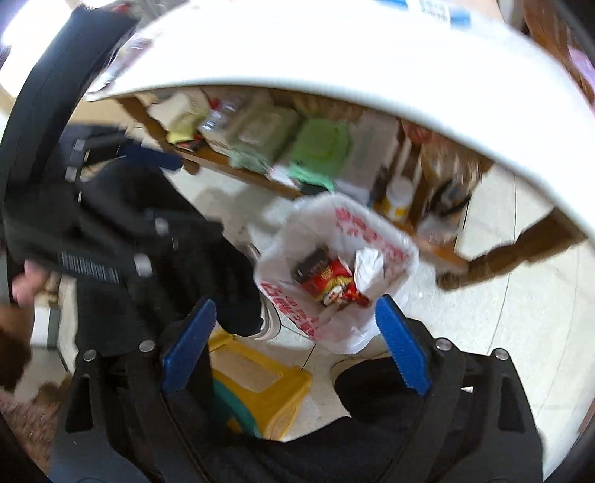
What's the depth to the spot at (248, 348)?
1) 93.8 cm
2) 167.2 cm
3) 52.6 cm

3) 52.6 cm

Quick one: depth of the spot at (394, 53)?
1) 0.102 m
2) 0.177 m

1) 0.102 m

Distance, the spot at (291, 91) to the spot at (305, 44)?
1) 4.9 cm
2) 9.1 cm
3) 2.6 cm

1) 4.9 cm

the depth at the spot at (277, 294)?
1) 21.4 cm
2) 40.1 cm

2) 40.1 cm

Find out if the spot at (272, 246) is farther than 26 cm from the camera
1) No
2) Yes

2) Yes

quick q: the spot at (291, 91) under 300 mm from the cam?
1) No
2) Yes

2) Yes

